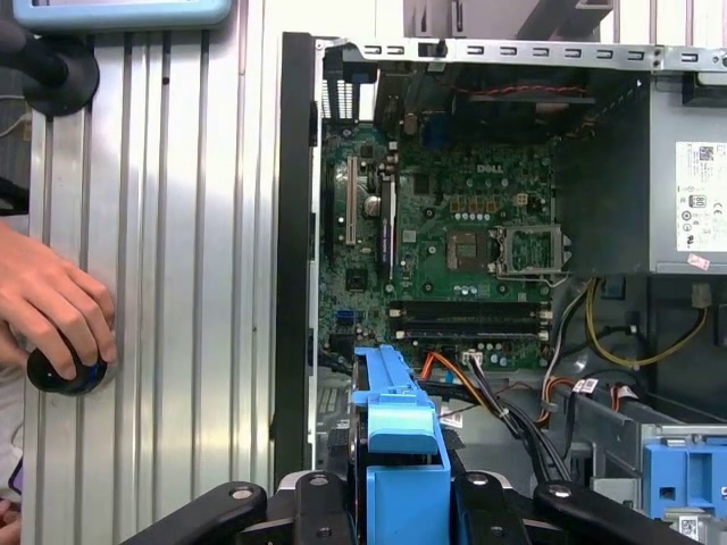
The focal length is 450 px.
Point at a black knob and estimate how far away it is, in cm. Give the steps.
Location: (59, 67)
Endpoints: (34, 108), (53, 37)
Size in the image = sqrt((53 - 34)**2 + (108 - 37)**2) = 73 px
True size ~ 7.5 cm
Distance = focal length * true size / size in the image = 450 * 7.5 / 73 = 46.2 cm
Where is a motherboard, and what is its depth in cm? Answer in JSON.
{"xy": [440, 235], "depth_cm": 45.2}
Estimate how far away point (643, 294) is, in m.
0.46
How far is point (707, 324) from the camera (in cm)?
37.9
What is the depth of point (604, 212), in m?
0.37
